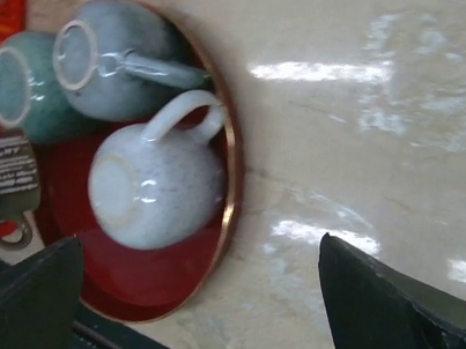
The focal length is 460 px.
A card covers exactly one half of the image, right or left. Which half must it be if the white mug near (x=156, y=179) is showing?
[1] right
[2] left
1

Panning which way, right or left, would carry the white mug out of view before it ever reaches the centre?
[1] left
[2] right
2

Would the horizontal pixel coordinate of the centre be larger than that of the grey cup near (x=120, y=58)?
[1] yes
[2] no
1

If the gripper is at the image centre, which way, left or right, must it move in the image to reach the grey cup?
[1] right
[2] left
2

